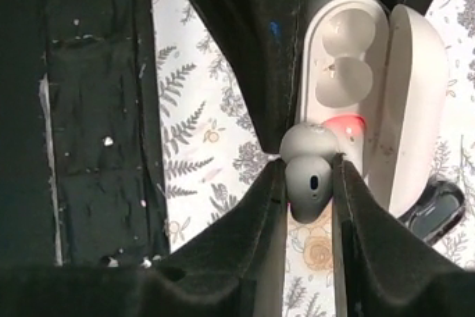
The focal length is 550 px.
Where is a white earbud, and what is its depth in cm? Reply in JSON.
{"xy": [307, 149], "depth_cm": 14.1}
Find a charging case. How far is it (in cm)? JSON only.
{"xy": [375, 67], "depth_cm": 14.8}
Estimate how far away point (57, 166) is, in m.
0.39
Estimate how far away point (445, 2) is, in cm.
46.3
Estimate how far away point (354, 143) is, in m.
0.15
